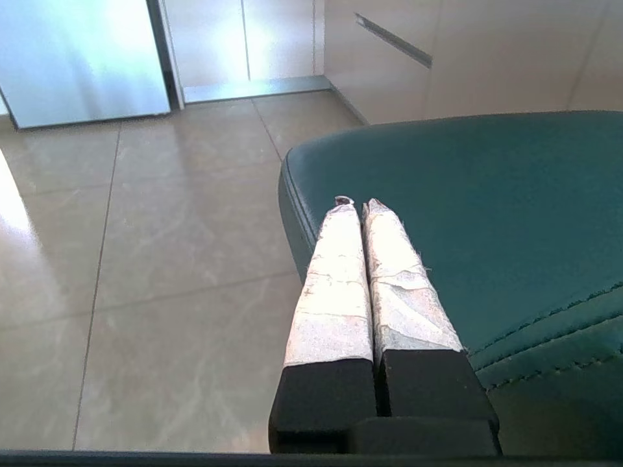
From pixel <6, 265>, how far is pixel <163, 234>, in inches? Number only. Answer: 16.3
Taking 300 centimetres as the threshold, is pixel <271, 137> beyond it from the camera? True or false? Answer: False
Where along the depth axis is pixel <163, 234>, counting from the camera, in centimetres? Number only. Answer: 128.4
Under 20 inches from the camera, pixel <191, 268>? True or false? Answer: False
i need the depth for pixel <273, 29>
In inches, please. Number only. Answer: 72.6
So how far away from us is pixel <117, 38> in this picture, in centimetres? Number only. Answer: 159.9
